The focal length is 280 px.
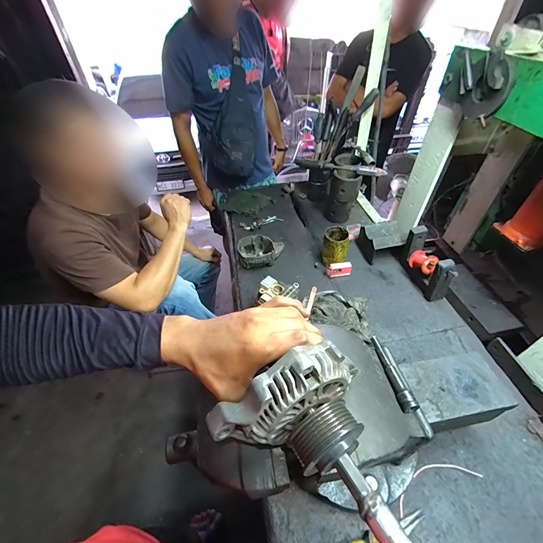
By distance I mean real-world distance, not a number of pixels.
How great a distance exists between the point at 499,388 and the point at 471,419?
0.327 feet

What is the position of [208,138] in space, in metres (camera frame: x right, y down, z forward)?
(-0.270, -0.569, 1.190)

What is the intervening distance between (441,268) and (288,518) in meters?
0.63

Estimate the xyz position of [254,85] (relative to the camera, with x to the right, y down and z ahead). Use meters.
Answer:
(-0.070, -0.748, 1.117)

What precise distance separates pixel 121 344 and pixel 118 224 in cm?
84.7

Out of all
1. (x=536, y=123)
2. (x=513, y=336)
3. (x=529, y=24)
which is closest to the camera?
(x=536, y=123)

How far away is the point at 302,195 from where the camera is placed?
47.44 inches

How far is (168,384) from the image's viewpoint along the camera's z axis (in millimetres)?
1490

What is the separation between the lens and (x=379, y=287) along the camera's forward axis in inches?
33.22

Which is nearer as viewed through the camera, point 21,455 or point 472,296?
point 472,296

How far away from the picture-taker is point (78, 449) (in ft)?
4.40

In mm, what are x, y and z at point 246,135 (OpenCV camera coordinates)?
(-96, -527, 1079)

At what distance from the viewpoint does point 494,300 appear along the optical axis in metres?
1.01

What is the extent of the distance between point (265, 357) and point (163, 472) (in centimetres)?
135.7

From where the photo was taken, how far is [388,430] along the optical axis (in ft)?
1.15

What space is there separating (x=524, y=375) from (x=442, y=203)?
2.15 metres

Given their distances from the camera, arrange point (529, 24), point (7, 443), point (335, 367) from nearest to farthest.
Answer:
point (335, 367)
point (529, 24)
point (7, 443)

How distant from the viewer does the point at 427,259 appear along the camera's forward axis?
2.538 feet

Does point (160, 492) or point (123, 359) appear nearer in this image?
point (123, 359)

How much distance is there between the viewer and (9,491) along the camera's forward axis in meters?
1.20

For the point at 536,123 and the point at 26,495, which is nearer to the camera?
the point at 536,123

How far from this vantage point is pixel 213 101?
110.3 centimetres

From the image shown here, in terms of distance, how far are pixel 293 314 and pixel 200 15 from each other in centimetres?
114.0
